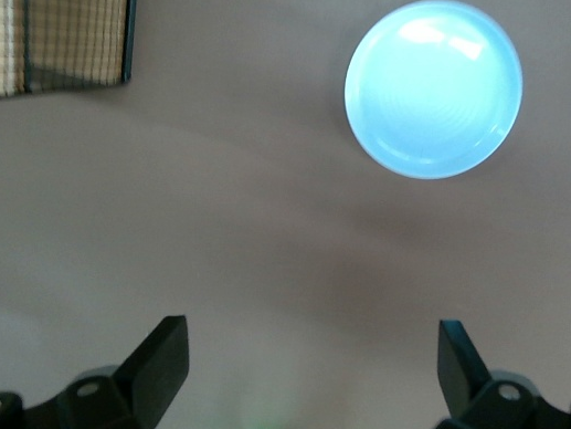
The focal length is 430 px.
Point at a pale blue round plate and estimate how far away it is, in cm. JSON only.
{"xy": [434, 79], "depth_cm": 46.0}
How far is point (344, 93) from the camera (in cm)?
48.0
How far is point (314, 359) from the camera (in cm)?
58.4
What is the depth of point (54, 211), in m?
0.57
